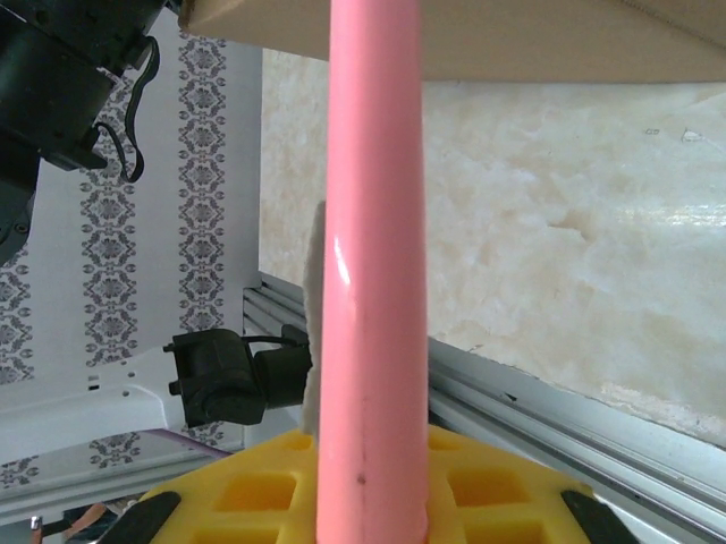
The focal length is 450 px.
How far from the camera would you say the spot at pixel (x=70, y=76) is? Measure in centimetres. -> Around 22.4 cm
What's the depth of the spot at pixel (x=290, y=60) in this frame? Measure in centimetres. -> Around 55.4 cm
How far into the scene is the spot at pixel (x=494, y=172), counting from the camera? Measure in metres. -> Around 0.270 m
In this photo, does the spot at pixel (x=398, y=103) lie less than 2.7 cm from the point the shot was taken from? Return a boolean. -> False
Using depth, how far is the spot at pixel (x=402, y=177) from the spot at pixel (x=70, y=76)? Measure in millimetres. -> Around 241 mm
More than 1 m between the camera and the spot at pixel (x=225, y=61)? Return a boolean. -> False
